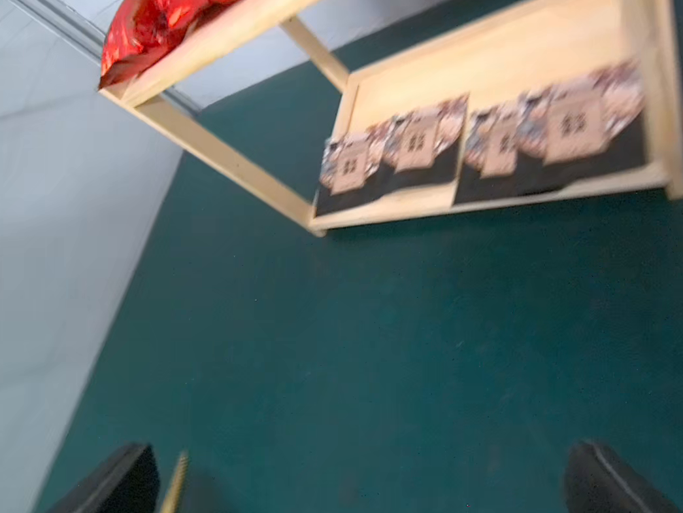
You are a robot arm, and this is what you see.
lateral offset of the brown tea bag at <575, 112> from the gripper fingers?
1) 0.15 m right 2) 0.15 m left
1
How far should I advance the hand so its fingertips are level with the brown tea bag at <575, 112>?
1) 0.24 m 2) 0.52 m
1
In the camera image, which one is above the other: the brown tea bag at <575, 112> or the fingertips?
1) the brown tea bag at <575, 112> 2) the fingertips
1
